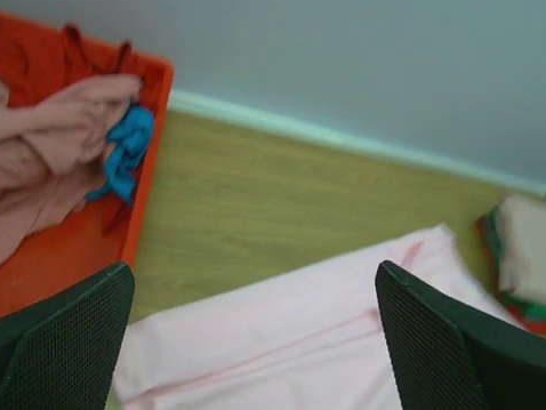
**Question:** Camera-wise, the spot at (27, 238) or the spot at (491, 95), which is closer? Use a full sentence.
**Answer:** Of the spot at (27, 238) and the spot at (491, 95), the one in front from the camera's view is the spot at (27, 238).

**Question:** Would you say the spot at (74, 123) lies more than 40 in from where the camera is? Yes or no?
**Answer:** no

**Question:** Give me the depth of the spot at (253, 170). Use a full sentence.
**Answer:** From the lens, the spot at (253, 170) is about 28.2 in away.

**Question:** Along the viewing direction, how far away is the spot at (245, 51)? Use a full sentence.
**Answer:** Seen from the camera, the spot at (245, 51) lies at a depth of 27.3 in.

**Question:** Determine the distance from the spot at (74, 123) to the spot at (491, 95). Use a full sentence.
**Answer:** The real-world distance between the spot at (74, 123) and the spot at (491, 95) is approximately 26.3 in.

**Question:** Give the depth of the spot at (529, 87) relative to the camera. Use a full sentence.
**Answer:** In this image, the depth of the spot at (529, 87) is roughly 29.9 in.

